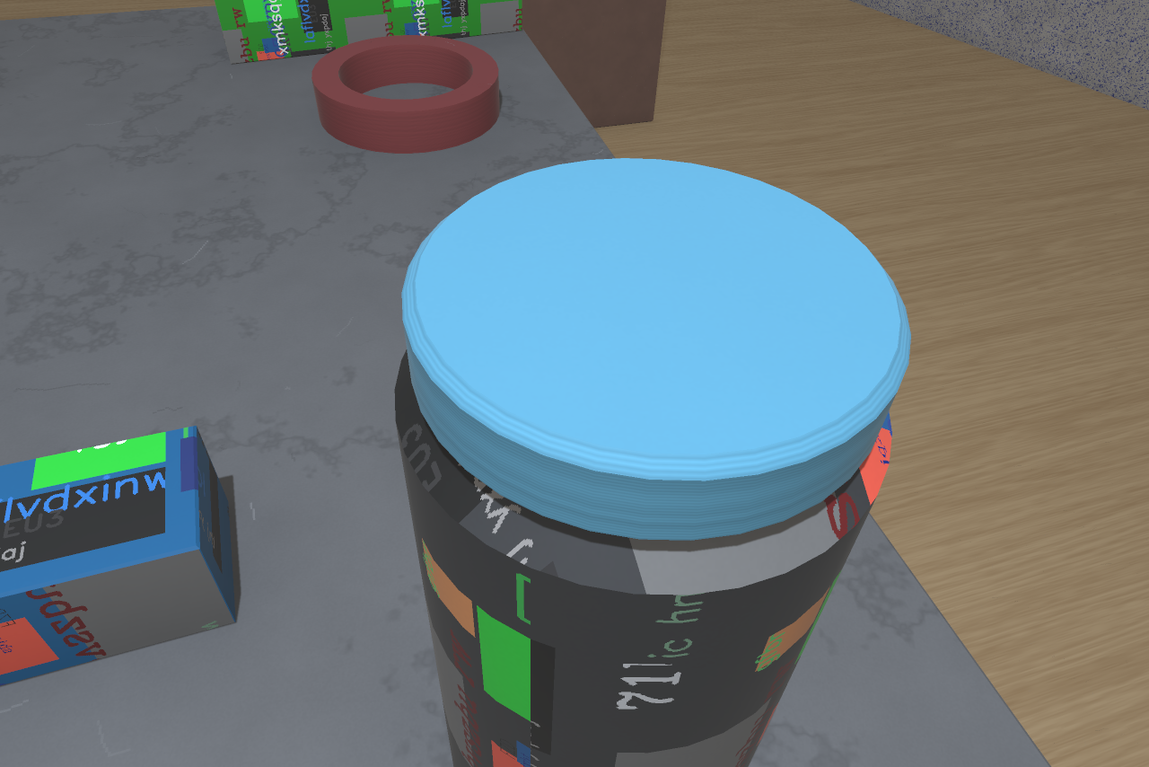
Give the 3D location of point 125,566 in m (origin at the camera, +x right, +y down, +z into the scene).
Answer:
(-0.115, 0.047, 0.206)

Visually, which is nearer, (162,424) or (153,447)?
(153,447)

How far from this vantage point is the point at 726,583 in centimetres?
9.8

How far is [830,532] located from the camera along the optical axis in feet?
0.340

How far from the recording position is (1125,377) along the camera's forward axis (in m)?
1.605

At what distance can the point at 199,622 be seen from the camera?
23.1 centimetres

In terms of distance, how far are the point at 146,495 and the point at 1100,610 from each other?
1.388 metres

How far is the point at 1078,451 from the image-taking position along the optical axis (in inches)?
57.29

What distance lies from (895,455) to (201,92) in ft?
4.166

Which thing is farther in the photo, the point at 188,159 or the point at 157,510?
the point at 188,159

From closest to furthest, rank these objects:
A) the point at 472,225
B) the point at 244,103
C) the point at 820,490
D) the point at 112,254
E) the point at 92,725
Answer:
the point at 820,490 → the point at 472,225 → the point at 92,725 → the point at 112,254 → the point at 244,103

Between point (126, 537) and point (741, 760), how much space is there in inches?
6.42

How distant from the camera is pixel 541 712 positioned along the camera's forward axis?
126 mm

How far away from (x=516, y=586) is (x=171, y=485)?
0.523 feet

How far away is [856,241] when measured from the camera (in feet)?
0.389

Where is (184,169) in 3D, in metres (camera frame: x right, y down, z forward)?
(-0.204, -0.112, 0.421)

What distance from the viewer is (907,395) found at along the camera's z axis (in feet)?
5.063
